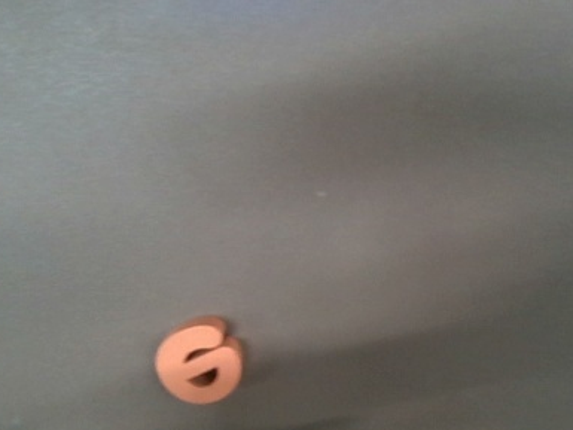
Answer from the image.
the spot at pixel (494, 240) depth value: 16.7 centimeters.
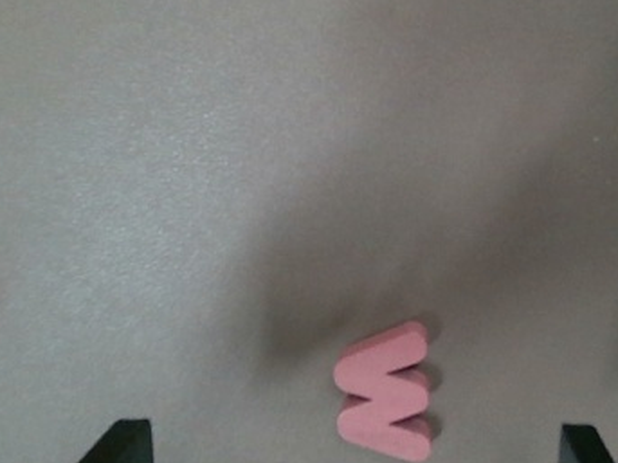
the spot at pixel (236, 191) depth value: 18.1 centimeters.
